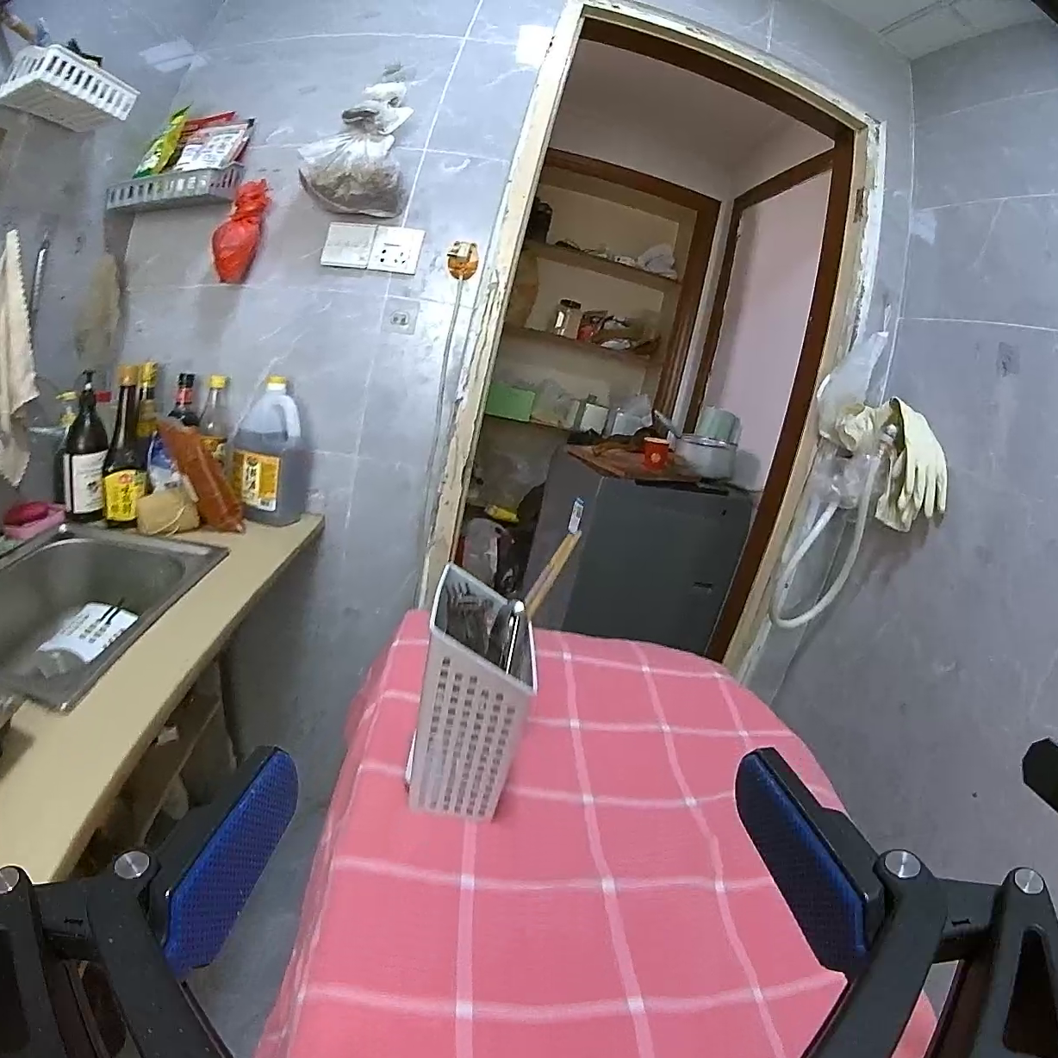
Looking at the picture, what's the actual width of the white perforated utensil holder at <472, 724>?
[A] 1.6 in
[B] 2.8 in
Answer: [B] 2.8 in
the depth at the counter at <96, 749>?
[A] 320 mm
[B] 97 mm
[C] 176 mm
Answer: [A] 320 mm
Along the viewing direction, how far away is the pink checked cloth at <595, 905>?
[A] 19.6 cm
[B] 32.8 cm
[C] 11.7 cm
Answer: [B] 32.8 cm
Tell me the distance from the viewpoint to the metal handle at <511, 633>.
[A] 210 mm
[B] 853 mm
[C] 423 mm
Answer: [C] 423 mm
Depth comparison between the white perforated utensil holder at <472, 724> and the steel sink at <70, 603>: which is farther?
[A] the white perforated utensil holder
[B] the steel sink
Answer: [B] the steel sink
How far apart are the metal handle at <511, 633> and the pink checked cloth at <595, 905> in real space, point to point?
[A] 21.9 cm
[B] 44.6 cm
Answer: [A] 21.9 cm
